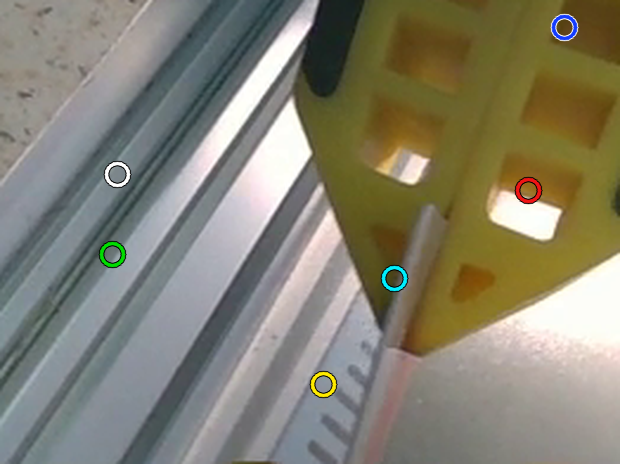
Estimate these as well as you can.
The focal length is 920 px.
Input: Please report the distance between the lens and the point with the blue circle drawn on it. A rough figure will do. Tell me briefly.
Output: Around 11 centimetres.
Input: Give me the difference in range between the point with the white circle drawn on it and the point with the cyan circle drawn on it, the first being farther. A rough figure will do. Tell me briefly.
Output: 18 centimetres farther.
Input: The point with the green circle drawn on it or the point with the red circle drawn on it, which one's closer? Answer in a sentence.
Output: The point with the red circle drawn on it.
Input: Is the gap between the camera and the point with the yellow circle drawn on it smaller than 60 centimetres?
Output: yes
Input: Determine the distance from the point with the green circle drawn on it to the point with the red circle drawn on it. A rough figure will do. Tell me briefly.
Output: roughly 20 centimetres
